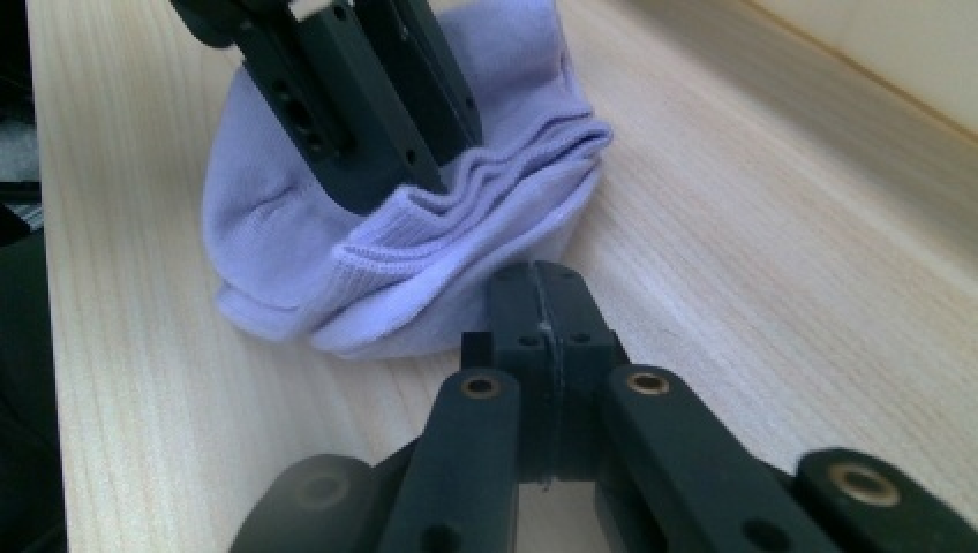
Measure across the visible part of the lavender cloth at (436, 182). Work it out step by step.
Physical size ≈ 9.2 cm
Endpoints: (208, 251), (608, 131)
Size in pixels = √((608 - 208)² + (251 - 131)²) = 418 px
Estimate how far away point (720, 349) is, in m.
0.104
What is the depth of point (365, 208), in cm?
9.1
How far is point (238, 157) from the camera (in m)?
0.111
